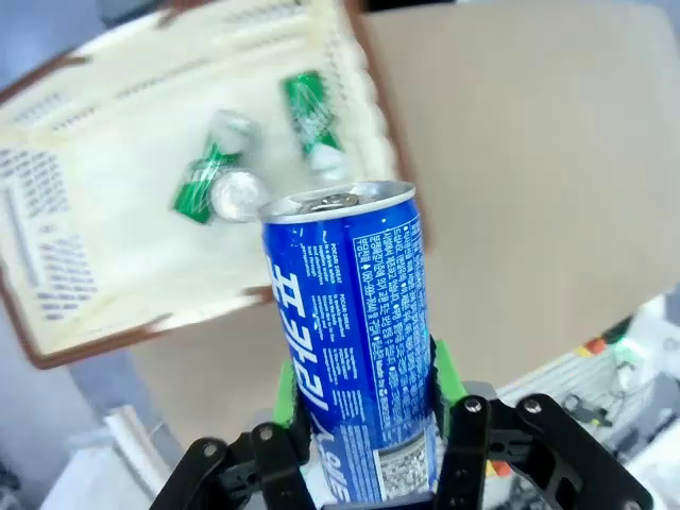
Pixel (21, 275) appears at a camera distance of 0.28 m.
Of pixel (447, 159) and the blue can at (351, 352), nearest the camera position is the blue can at (351, 352).
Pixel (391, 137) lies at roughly 0.28 m from the camera.
